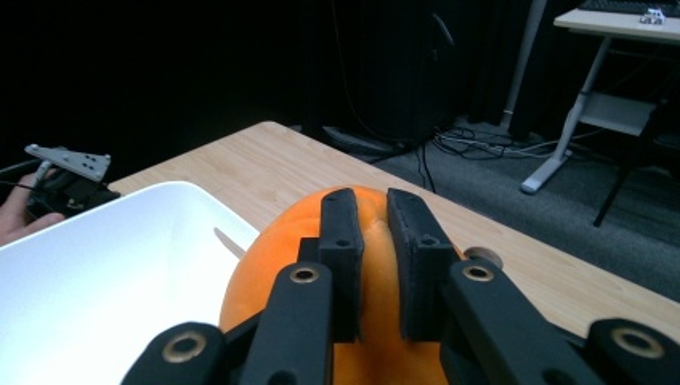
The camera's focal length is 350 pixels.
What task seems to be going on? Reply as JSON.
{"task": "grasping or handling the orange object beside the white container"}
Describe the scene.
A black two-fingered gripper is over a rounded orange object on a light wooden table, next to a white container. A hand and a dark device with a metal plate are at the left edge. Behind the table are dark drapes or panels, loose cables on a grey carpet and another desk.
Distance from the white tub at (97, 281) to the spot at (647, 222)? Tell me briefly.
Looks like 191 centimetres.
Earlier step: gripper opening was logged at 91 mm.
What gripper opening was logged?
91 mm.
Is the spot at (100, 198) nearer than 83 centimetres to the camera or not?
yes
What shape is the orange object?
It is rounded, like a ball or pumpkin.
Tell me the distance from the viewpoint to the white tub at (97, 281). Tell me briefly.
Roughly 32 centimetres.
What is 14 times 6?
14 times 6 is 84.
